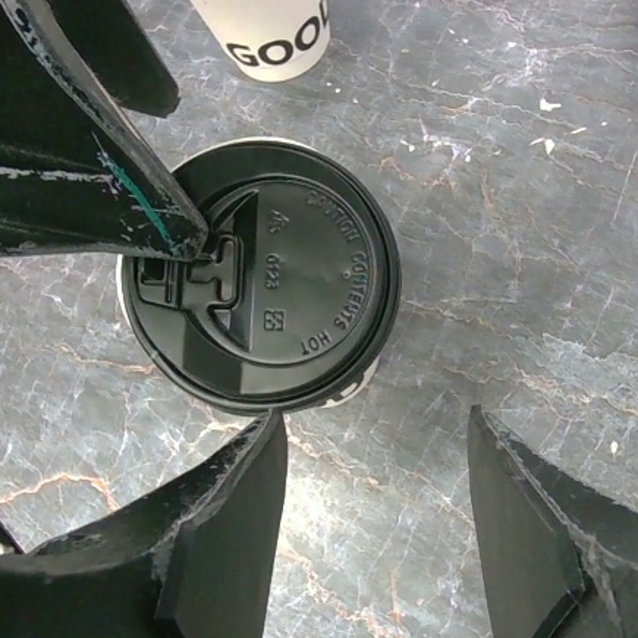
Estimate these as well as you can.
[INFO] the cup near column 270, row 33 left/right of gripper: Left.
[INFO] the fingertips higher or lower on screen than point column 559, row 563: Higher.
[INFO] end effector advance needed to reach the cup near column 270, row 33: 26 centimetres.
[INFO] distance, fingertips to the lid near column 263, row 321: 6 centimetres.
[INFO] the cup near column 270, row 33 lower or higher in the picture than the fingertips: Higher.
